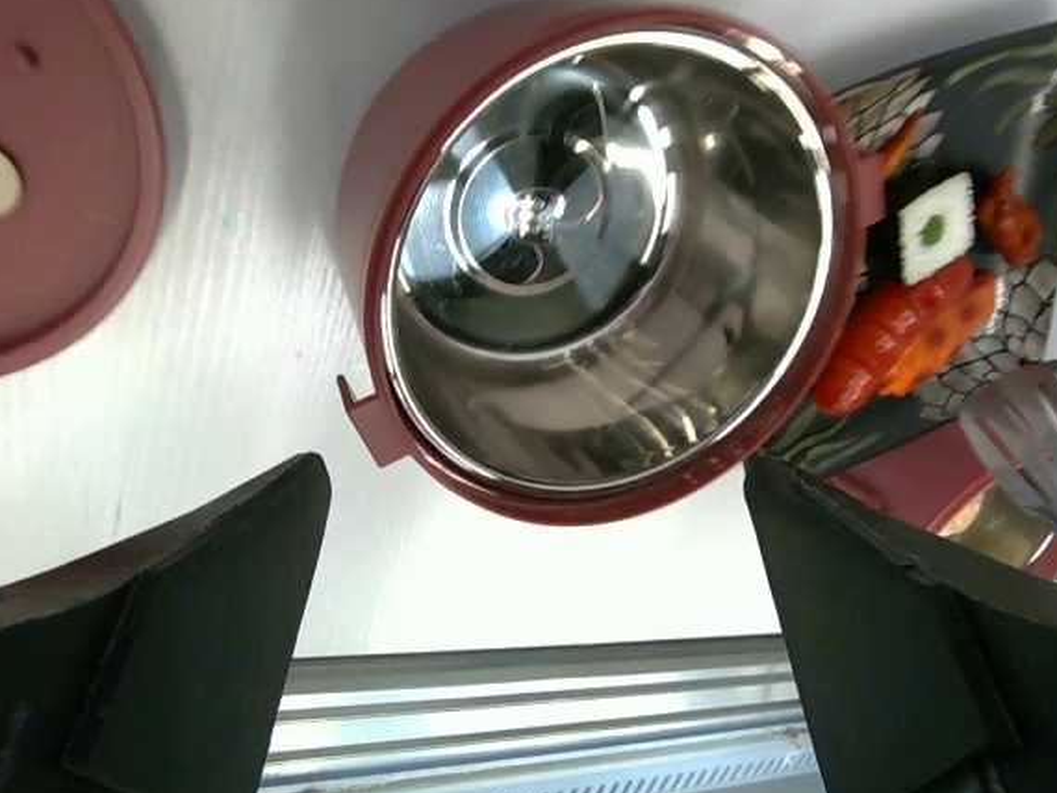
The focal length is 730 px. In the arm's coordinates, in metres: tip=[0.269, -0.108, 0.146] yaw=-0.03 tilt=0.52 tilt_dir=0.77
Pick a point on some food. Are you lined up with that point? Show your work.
Food: pixel (1007, 223)
Going straight down, the gripper lands at: (410, 270)
Offset right in the image ≈ 0.271 m
Offset up in the image ≈ -0.004 m
Image right, in the arm's axes = (cos(yaw), sin(yaw)) = (cos(-0.03), sin(-0.03)) = (1.000, -0.030)
Image up, in the arm's axes = (-sin(yaw), cos(yaw)) = (0.030, 1.000)
Move = offset right * image right + offset up * image up = 0.271 * (1.000, -0.030) + (-0.004) * (0.030, 1.000) = (0.271, -0.012) m
Target = tip + move = (0.269, -0.108) + (0.271, -0.012) = (0.540, -0.120) m
Distance to move = sqrt(0.271^2 + (-0.012)^2) = 0.271 m
Lined up (within 0.02 m)? 0.271 >= 0.02, so no
